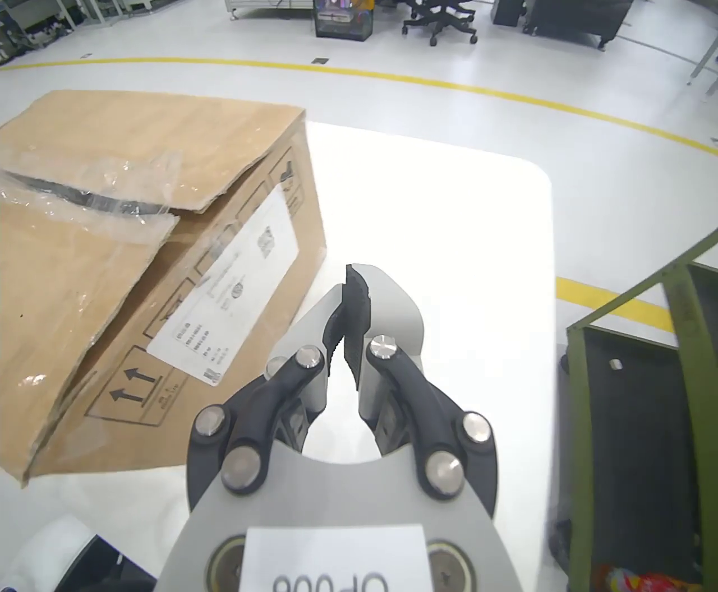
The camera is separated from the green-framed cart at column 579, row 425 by 63.3 cm.
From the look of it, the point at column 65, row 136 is 18.9 cm from the camera.
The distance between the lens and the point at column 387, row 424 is 8.4 cm.
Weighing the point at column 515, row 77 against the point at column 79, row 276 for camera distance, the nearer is the point at column 79, row 276.
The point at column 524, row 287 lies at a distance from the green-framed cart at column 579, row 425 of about 62.3 cm.
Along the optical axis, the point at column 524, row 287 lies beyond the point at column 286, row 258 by 6.6 cm.
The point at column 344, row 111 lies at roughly 159.5 cm from the camera.
